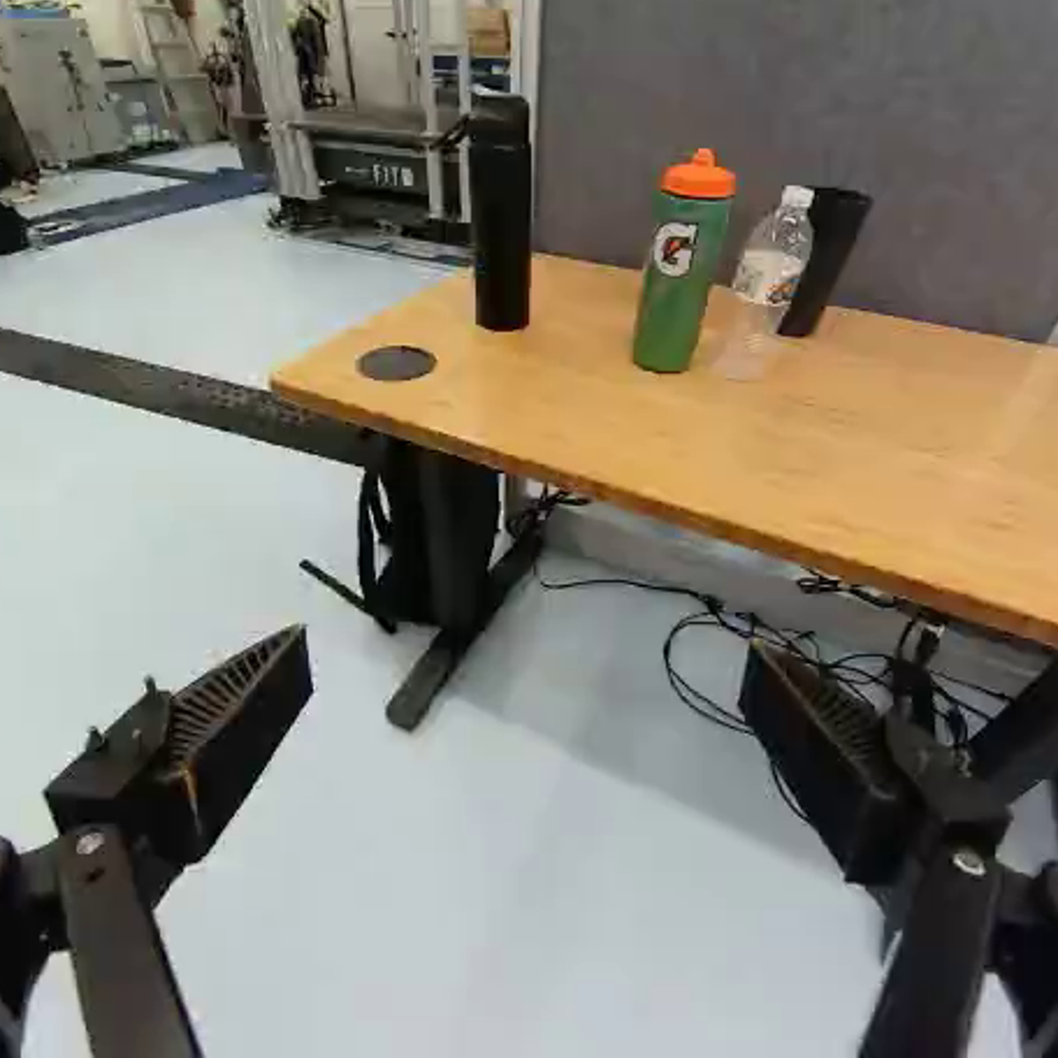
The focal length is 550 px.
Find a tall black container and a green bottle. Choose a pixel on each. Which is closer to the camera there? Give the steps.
Tall black container: pixel (499, 158), depth ~ 58.6 cm
Green bottle: pixel (692, 212), depth ~ 53.0 cm
Comparison: 53.0 < 58.6
Closer: green bottle
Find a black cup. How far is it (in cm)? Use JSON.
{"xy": [841, 209], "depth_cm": 62.9}
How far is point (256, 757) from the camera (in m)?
0.147
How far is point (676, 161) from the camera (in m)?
0.838
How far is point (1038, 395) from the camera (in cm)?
63.4
